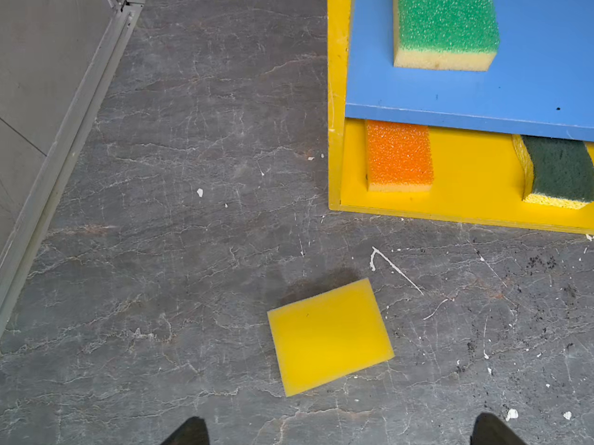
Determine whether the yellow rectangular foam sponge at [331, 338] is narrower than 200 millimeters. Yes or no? yes
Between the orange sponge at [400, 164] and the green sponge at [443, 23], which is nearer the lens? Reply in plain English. It's the green sponge.
